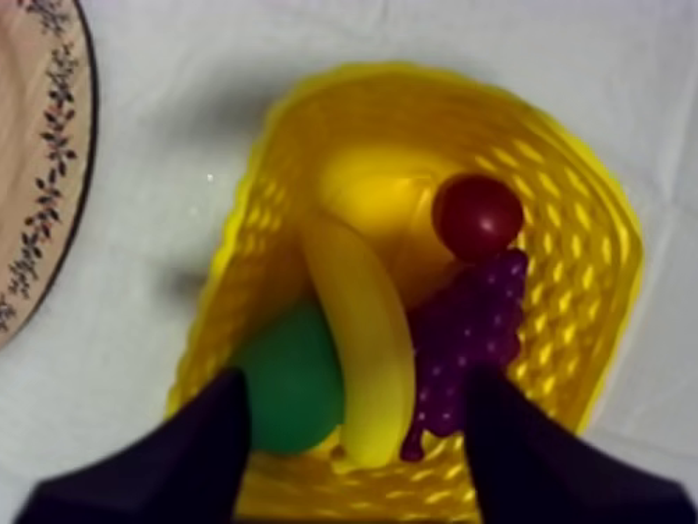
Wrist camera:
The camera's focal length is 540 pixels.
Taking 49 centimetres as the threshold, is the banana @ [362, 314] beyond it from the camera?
no
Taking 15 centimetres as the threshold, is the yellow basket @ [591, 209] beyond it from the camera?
yes
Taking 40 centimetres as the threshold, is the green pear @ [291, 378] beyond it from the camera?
no
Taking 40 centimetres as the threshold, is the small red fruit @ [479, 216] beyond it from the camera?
no
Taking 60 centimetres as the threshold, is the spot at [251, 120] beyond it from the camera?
no
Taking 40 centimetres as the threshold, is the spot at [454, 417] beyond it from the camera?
no
